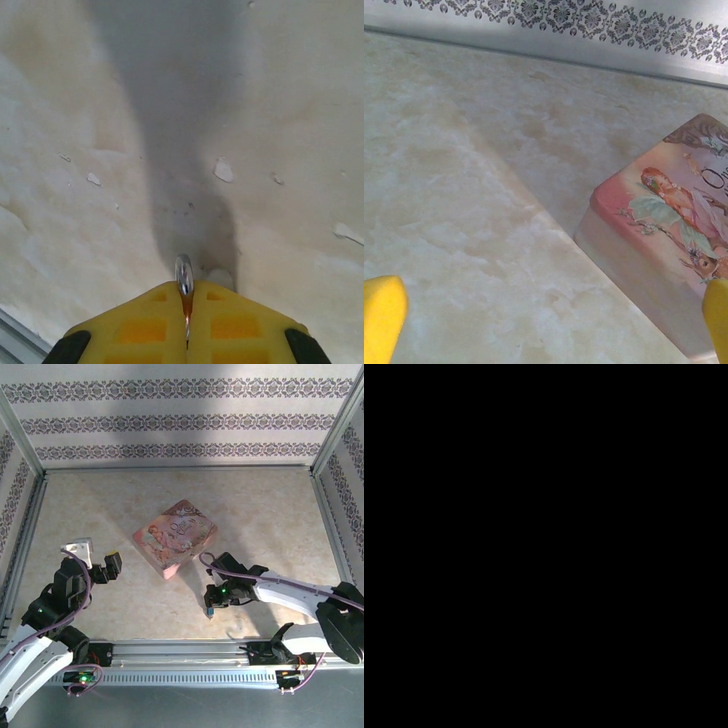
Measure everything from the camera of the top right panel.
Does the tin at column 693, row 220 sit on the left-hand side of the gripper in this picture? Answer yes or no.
no
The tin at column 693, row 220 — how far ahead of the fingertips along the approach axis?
16.8 cm
